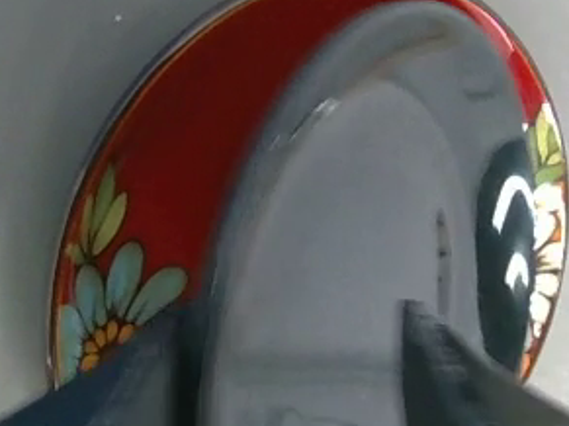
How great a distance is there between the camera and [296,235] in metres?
0.157

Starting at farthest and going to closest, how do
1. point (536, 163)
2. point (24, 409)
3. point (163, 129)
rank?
point (536, 163) > point (163, 129) > point (24, 409)

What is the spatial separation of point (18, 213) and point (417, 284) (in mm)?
95

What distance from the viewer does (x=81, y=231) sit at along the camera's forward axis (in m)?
0.162

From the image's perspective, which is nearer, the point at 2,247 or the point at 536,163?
the point at 2,247

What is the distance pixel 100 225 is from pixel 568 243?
0.564 feet

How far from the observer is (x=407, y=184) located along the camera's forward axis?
17.9 cm

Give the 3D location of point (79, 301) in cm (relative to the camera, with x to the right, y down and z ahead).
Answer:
(-4.4, 1.9, 16.3)

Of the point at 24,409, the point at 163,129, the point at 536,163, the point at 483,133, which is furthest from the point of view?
the point at 536,163

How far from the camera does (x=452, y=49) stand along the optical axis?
0.180 metres

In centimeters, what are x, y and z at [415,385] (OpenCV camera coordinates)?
(2.1, 2.8, 12.2)

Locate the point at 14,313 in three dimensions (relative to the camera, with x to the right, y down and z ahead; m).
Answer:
(-0.060, 0.022, 0.169)

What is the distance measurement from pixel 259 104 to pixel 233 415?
0.208 ft

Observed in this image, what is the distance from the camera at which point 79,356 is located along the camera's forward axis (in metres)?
0.164

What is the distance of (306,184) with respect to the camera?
15.8 centimetres

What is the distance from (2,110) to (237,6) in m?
0.055

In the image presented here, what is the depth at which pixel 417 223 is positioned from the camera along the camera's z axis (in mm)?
184

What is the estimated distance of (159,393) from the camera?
0.112m

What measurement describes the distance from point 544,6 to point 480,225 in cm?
8.0

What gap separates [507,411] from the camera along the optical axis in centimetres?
9.0

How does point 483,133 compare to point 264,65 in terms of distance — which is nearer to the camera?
point 264,65

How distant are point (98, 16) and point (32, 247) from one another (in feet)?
0.172

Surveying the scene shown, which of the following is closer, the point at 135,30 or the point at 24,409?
the point at 24,409
